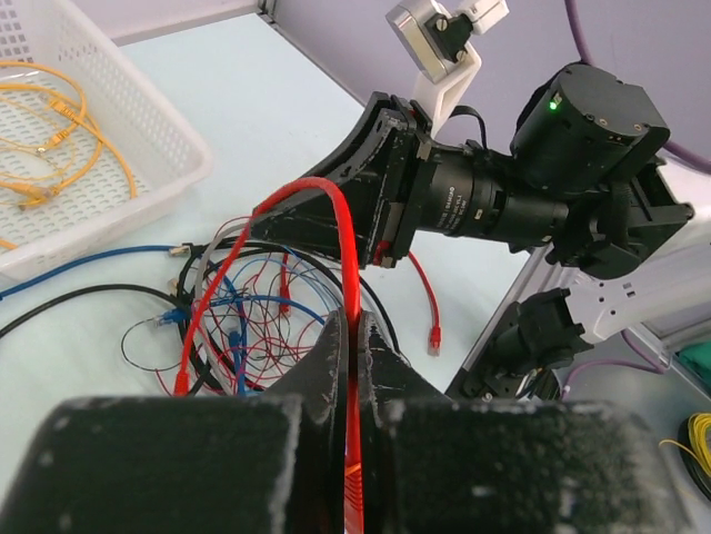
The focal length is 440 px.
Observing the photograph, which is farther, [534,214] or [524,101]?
[524,101]

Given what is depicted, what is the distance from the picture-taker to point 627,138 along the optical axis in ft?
0.73

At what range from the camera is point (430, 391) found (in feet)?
0.27

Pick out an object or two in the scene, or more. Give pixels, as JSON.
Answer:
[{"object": "thick red cable", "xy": [343, 238]}]

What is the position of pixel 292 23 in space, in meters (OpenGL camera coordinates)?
(-0.137, 0.506, -0.885)

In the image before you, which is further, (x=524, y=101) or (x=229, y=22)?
(x=229, y=22)

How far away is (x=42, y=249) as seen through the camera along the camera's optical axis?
1.204ft

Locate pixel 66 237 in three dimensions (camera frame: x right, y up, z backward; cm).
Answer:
(-25.9, 2.9, -38.0)

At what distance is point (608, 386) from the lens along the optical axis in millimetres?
679

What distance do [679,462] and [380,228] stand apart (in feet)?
2.25

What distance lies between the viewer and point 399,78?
0.82 metres

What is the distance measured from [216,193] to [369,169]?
0.39 m

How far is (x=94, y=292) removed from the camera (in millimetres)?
465

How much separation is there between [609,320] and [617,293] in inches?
1.26

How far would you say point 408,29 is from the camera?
0.22 meters

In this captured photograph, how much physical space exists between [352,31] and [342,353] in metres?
0.86

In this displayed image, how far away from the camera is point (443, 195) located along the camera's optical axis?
26.8cm

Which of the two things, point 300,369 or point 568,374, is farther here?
point 568,374
